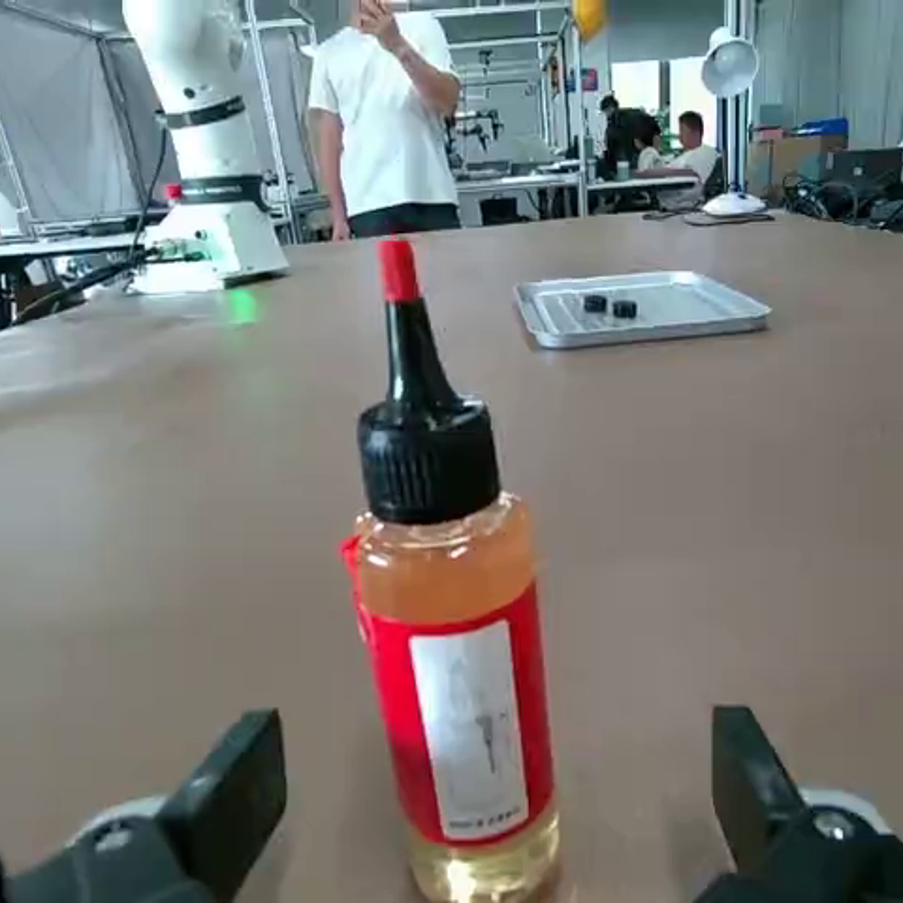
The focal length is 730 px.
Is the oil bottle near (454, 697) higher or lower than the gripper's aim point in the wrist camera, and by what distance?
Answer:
up: 16 millimeters
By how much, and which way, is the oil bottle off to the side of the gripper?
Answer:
left: 7 millimeters
